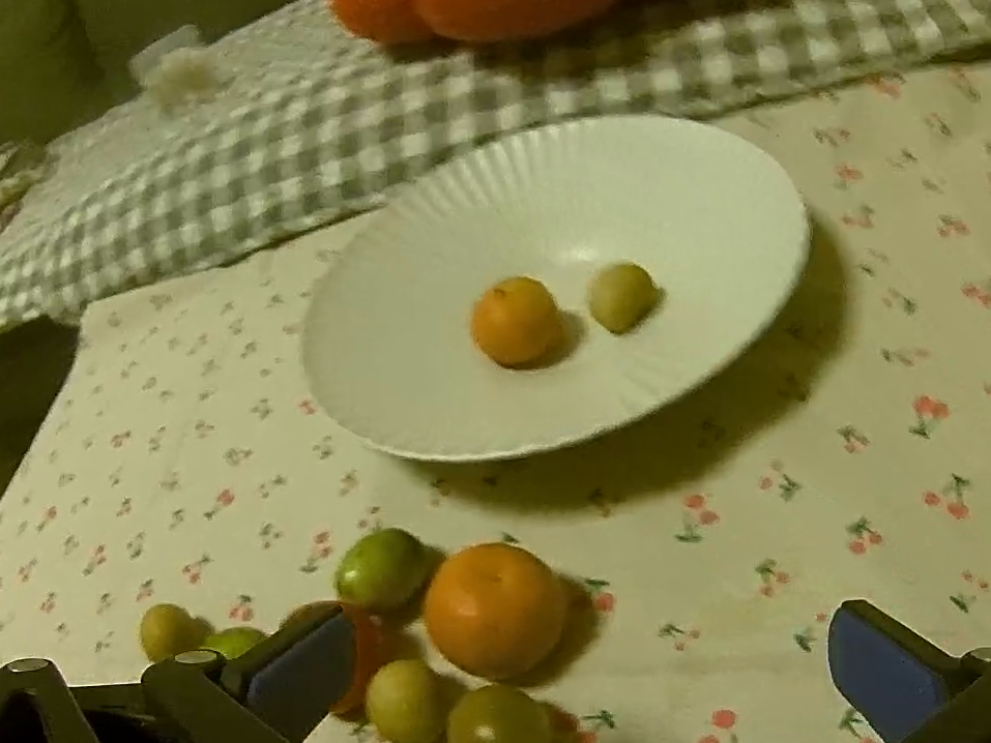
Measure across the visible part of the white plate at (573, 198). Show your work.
Physical size ≈ 20.5 cm
Edges: (309, 376), (798, 195)
Apparent size = √((798 − 309)² + (376 − 195)²) = 521 px
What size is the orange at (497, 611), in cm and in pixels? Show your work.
Physical size ≈ 4.2 cm
Edges: (436, 571), (553, 649)
Apparent size = √((553 − 436)² + (649 − 571)²) = 141 px
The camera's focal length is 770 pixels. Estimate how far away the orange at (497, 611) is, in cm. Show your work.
Distance from the camera = focal length × physical size / apparent size = 770 × 4.2 / 141 = 22.9 cm
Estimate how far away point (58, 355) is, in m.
0.565
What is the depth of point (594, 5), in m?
0.392
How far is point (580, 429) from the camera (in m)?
0.238
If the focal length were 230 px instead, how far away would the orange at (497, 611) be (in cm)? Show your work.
Distance from the camera = focal length × physical size / apparent size = 230 × 4.2 / 141 = 6.9 cm
